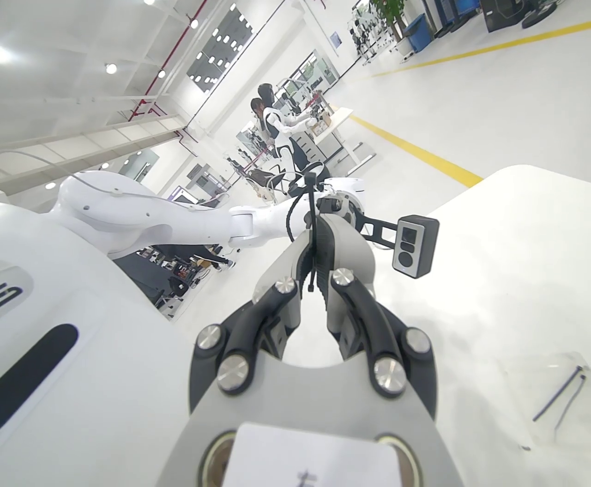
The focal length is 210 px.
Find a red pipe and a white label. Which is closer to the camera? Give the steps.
Red pipe: at (183, 34), depth ≈ 506.1 cm
White label: at (268, 455), depth ≈ 4.4 cm
Depths: 4.4 < 506.1
Closer: white label
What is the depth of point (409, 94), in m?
3.253
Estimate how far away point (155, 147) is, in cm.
569.8
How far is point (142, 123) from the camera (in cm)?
550.4
